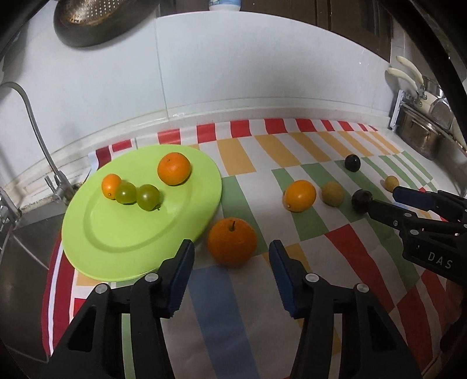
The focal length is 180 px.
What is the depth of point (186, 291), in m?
0.129
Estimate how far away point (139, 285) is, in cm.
6.9
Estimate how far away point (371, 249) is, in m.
0.141
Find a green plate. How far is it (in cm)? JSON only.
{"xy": [111, 241], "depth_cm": 15.6}
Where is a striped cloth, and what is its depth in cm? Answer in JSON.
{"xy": [232, 328], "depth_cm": 10.6}
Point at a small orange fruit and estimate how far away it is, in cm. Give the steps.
Pixel: (232, 241)
Endpoints: (214, 224), (248, 259)
Apparent span = √((248 − 214)² + (259 − 224)²) = 49 px
True span ≈ 3.8 cm
Depth = focal length × true span / apparent span = 180 × 3.8 / 49 = 14.0 cm
